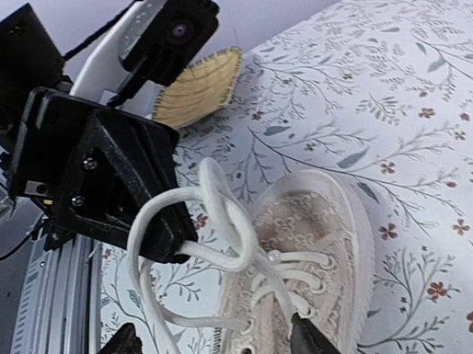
How far does the shoe near (312, 268) sit to either side of the jaws?
1: right: 2.1 in
2: left: 2.1 in
1
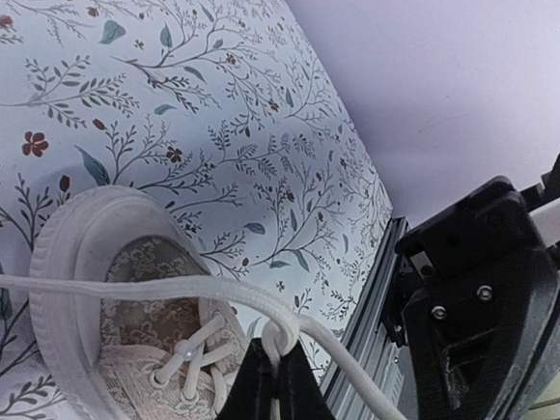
How far does the shoe near (162, 359) sit to either side of the jaws?
1: right: 1.9 in
2: left: 1.9 in
2
